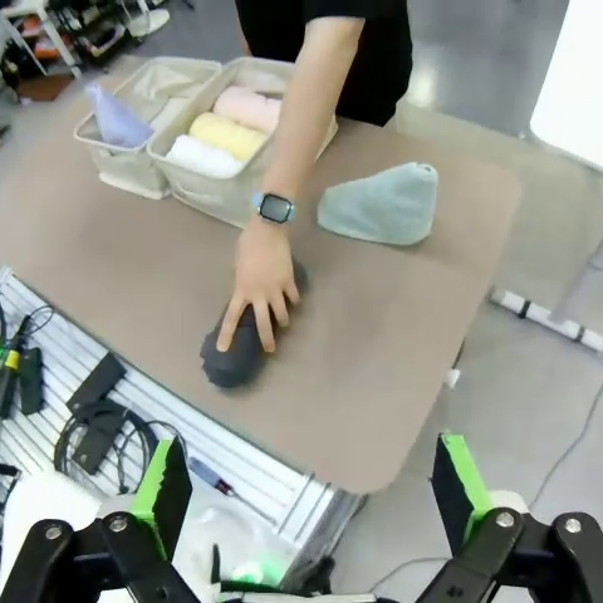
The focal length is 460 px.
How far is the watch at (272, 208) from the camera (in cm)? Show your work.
Real size: about 5.0 cm
Endpoints: (256, 208), (294, 208)
Apparent size = 294 - 256 = 38 px
Distance = focal length * real size / apparent size = 460 * 5.0 / 38 = 60.5 cm
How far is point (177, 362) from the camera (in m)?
0.686
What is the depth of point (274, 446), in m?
0.609
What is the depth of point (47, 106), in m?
2.704
